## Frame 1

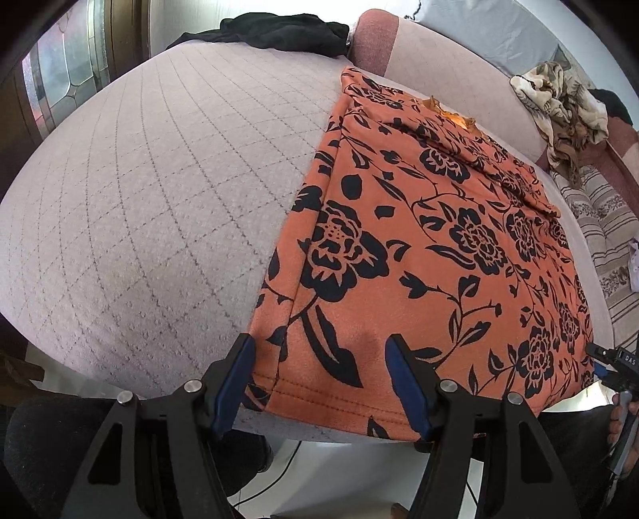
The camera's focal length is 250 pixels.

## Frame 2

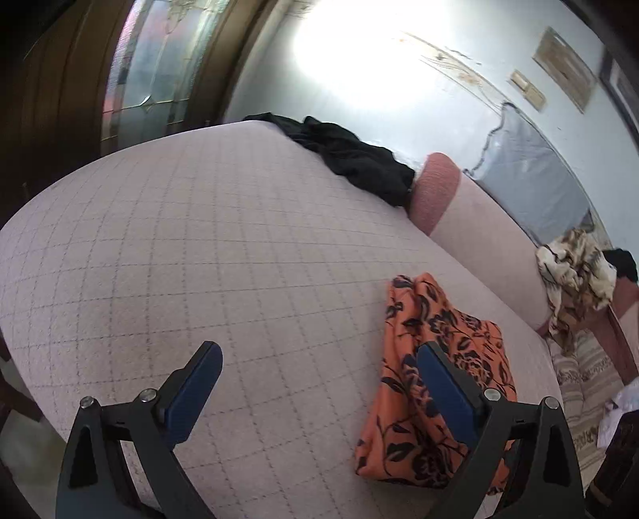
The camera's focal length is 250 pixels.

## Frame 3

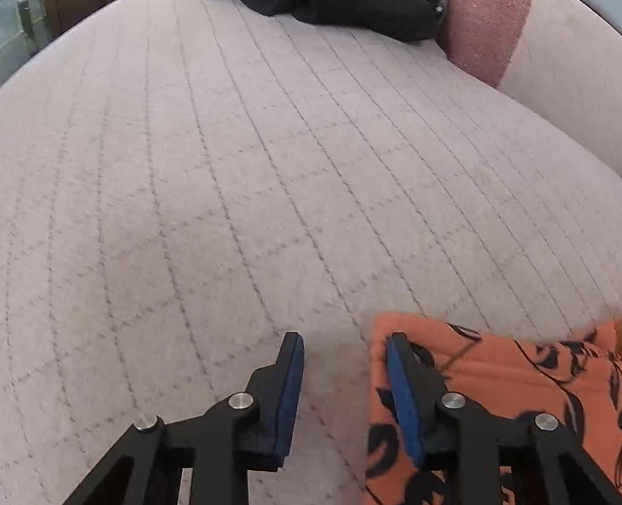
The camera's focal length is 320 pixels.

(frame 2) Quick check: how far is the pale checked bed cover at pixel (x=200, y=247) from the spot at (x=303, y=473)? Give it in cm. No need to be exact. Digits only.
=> 23
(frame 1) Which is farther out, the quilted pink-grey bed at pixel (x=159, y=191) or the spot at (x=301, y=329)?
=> quilted pink-grey bed at pixel (x=159, y=191)
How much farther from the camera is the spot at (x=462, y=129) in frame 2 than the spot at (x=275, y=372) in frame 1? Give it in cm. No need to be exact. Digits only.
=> 55
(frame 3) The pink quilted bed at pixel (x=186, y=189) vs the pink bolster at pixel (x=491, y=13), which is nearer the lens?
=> pink quilted bed
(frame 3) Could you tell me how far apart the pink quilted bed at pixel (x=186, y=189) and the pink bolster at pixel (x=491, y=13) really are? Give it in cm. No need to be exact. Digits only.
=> 42
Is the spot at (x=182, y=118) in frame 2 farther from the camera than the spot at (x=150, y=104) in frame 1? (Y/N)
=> Y.
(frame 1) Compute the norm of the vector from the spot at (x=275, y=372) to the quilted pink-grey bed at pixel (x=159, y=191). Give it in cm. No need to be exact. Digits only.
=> 16
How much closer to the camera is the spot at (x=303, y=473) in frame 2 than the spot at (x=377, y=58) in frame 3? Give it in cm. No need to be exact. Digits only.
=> 14
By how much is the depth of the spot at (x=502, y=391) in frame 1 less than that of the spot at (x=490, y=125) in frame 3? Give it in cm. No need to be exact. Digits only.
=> 12
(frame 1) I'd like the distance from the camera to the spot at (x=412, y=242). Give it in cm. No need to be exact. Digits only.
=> 18
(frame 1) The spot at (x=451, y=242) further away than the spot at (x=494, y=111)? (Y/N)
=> N.
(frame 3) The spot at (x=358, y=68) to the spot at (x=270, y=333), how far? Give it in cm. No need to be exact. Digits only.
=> 24
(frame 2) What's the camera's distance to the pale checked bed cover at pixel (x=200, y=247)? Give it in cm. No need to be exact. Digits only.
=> 23
